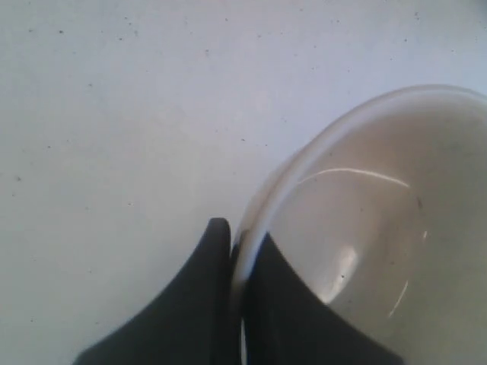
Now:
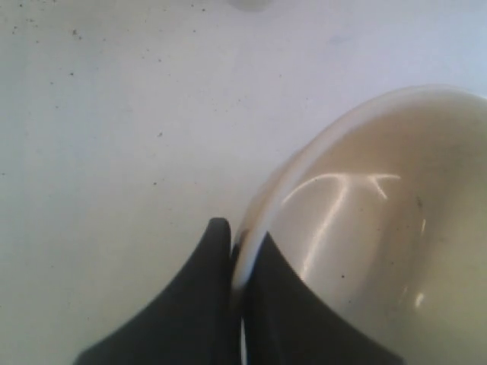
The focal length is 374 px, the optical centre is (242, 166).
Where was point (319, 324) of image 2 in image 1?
on the gripper
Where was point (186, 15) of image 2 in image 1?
[466, 34]
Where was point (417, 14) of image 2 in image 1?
out of view
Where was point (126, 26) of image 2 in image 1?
[432, 29]
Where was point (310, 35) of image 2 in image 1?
out of view
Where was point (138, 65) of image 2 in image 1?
[430, 57]
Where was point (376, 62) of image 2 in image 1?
out of view
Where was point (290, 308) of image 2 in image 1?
on the gripper
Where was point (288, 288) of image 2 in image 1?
on the gripper
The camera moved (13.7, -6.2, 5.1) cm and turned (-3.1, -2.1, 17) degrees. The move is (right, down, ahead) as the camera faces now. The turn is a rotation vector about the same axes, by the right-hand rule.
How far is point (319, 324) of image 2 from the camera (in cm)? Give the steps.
Same point in image 1: it moves with the camera, so can't triangulate
Estimated depth ≈ 7.0 cm
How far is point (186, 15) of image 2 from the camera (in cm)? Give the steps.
Same point in image 1: (466, 34)
Lens distortion: small
Corrected for the turn = (466, 34) rotated by (3.1, 2.1, -17) degrees = (437, -57)
Disparity in x = 437 - 186 = 251 px
Pixels from centre = 437 - 242 = 195 px
Depth = (focal length × move right - pixels from centre × move ahead) / disparity = (374 × 13.7 - 195 × 5.1) / 251 = (5123.8 - 994.5) / 251 = 4129.3 / 251 = 16.5 cm
